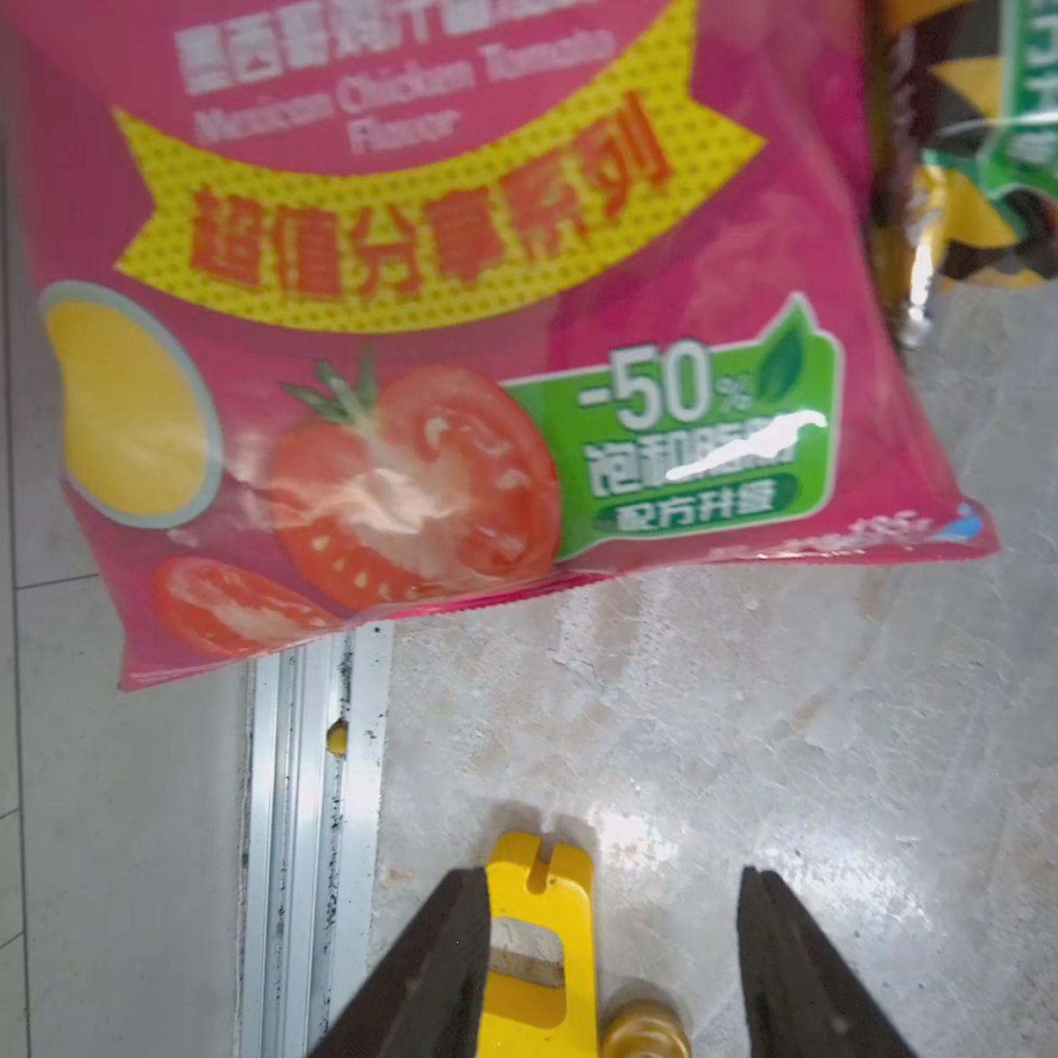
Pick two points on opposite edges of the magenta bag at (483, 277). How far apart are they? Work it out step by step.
Actual size ≈ 14.0 cm
Edge pixels: (53, 344), (864, 219)
Apparent size = √((864 - 53)² + (344 - 219)²) = 821 px
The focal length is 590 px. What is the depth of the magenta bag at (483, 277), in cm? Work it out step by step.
Distance = focal length · actual size / apparent size = 590 · 14.0 / 821 = 10.1 cm
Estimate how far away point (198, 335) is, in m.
0.10
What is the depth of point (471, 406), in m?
0.10
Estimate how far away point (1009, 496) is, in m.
0.17
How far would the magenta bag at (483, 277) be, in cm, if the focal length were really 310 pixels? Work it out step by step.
Distance = focal length · actual size / apparent size = 310 · 14.0 / 821 = 5.3 cm
